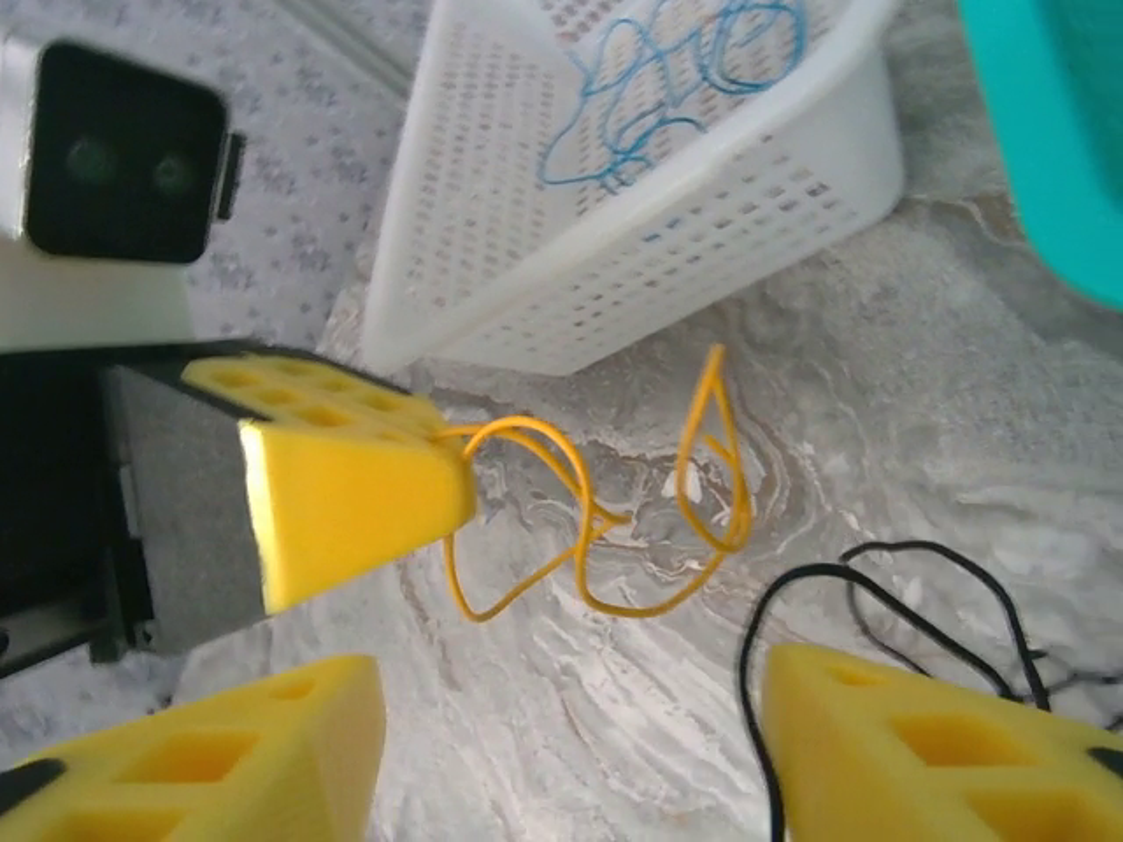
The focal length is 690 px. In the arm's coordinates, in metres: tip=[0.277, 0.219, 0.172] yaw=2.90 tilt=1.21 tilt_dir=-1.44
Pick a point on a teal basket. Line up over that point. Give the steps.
Teal basket: at (1046, 53)
Going straight down, the gripper lands at: (980, 782)
Offset right in the picture ≈ 0.089 m
Offset up in the picture ≈ 0.107 m
Picture right, in the arm's axes = (cos(yaw), sin(yaw)) = (cos(2.90), sin(2.90)) = (-0.971, 0.239)
Picture up, in the arm's axes = (-sin(yaw), cos(yaw)) = (-0.239, -0.971)
Move = offset right × picture right + offset up × picture up = 0.089 × (-0.971, 0.239) + 0.107 × (-0.239, -0.971) = (-0.112, -0.083) m
New position = tip + move = (0.277, 0.219) + (-0.112, -0.083) = (0.165, 0.136) m
Length of the move = √((-0.112)² + (-0.083)²) = 0.139 m
Lined up before moving (within 0.02 m)? 0.139 ≥ 0.02, so no
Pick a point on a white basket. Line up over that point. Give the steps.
White basket: at (574, 297)
Going straight down, the gripper lands at: (980, 782)
Offset right in the picture ≈ -0.068 m
Offset up in the picture ≈ 0.179 m
Picture right, in the arm's axes = (cos(yaw), sin(yaw)) = (cos(2.90), sin(2.90)) = (-0.971, 0.239)
Picture up, in the arm's axes = (-sin(yaw), cos(yaw)) = (-0.239, -0.971)
Move = offset right × picture right + offset up × picture up = -0.068 × (-0.971, 0.239) + 0.179 × (-0.239, -0.971) = (0.023, -0.190) m
New position = tip + move = (0.277, 0.219) + (0.023, -0.190) = (0.300, 0.029) m
Length of the move = √(0.023² + (-0.190)²) = 0.191 m
Lined up before moving (within 0.02 m)? 0.191 ≥ 0.02, so no
